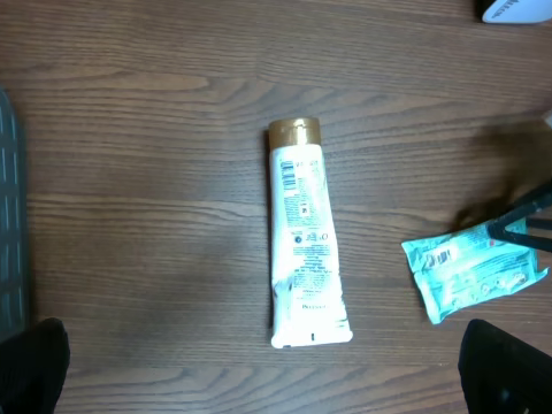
* **depth at the spot at pixel 265,153:** 371 millimetres
* **the spot at pixel 411,217 depth value:** 396 millimetres
* **the spot at pixel 263,225 → the spot at pixel 541,137 length:** 326 millimetres
* **d(the spot at pixel 411,217, the spot at pixel 513,251):** 109 millimetres
* **the spot at pixel 541,137 distance from viewpoint:** 426 millimetres
* **sensor-to-spot at pixel 263,225 distance:** 369 millimetres
